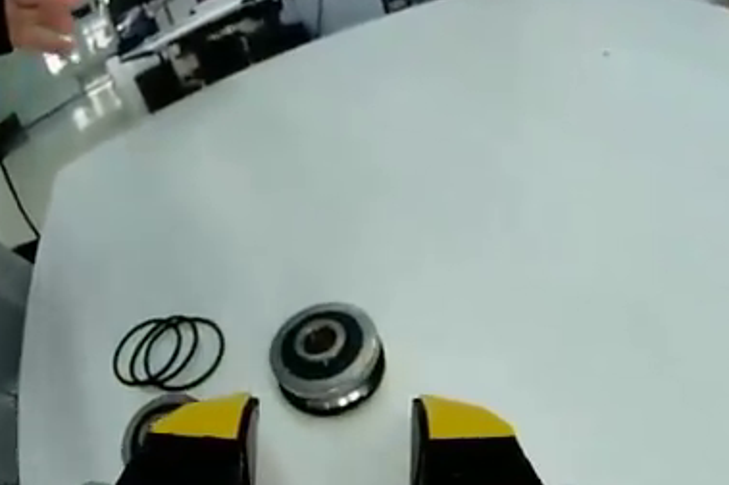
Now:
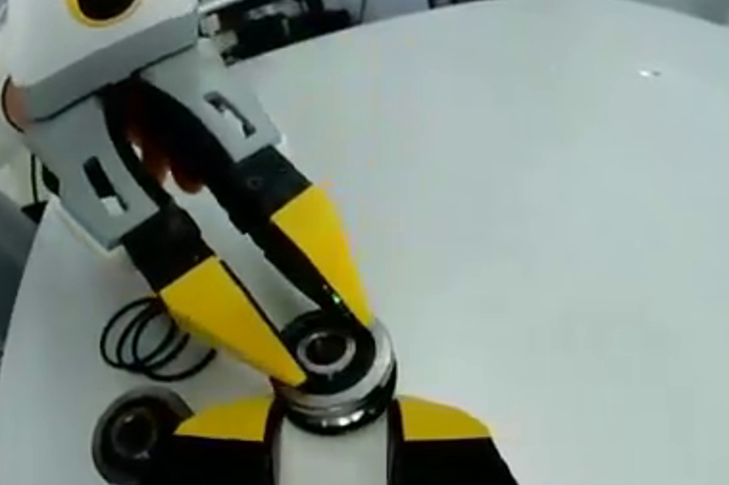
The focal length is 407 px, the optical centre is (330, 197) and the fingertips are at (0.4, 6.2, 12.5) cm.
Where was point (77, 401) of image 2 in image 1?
[99, 421]
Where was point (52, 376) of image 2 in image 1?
[70, 399]
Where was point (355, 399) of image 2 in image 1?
[347, 381]
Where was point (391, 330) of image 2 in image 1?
[374, 317]
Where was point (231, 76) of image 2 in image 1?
[198, 101]
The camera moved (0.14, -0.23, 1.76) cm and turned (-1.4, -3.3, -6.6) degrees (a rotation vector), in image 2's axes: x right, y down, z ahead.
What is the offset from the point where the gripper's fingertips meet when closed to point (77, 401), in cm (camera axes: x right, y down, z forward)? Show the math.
Same point in image 1: (99, 421)
Lens distortion: significant, but it mostly cancels in the depth
Without the rotation = (99, 421) rotated by (1.4, 3.3, 6.6) degrees = (109, 376)
Disparity in x = 109 - 77 = 32 px
Pixels from centre = 109 - 330 = -221 px
Depth = (focal length · move right - pixels from centre · move ahead) / disparity = (407 · 0.14 - (-221) · 1.76) / 32 = (56.98 - (-388.96)) / 32 = 445.94 / 32 = 13.9 cm
Right of the camera ≈ -11.2 cm
Down from the camera ≈ 9.1 cm
From the fingertips = (right, down, depth) - fingertips = (-11.2, 9.1, 13.9) - (0.4, 6.2, 12.5) = (-11.6, 2.9, 1.4) cm
Between the fingers? no
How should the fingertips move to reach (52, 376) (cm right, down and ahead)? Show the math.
Same point in image 1: (70, 399)
Lens distortion: significant, but it mostly cancels in the depth
Without the rotation = (70, 399) rotated by (1.4, 3.3, 6.6) degrees = (85, 352)
Disparity in x = 85 - 52 = 33 px
Pixels from centre = 85 - 330 = -245 px
Depth = (focal length · move right - pixels from centre · move ahead) / disparity = (407 · 0.14 - (-245) · 1.76) / 33 = (56.98 - (-431.2)) / 33 = 488.18 / 33 = 14.8 cm
Right of the camera ≈ -13.3 cm
Down from the camera ≈ 8.6 cm
From the fingertips = (right, down, depth) - fingertips = (-13.3, 8.6, 14.8) - (0.4, 6.2, 12.5) = (-13.7, 2.4, 2.3) cm
Between the fingers? no
